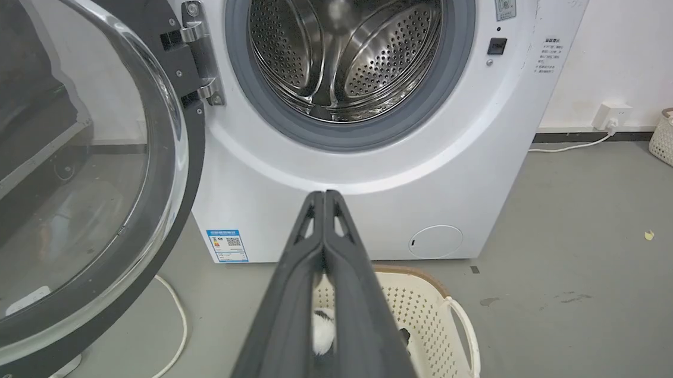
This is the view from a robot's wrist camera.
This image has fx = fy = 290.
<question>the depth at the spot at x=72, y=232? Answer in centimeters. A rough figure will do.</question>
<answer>Approximately 30 centimeters.</answer>
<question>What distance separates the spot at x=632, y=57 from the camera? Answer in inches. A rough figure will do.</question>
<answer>Around 35 inches.</answer>
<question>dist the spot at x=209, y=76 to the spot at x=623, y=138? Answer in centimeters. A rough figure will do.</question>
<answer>roughly 146 centimeters</answer>
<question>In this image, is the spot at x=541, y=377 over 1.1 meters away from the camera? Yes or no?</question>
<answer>No</answer>
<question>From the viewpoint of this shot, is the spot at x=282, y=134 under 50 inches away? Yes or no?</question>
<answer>Yes</answer>
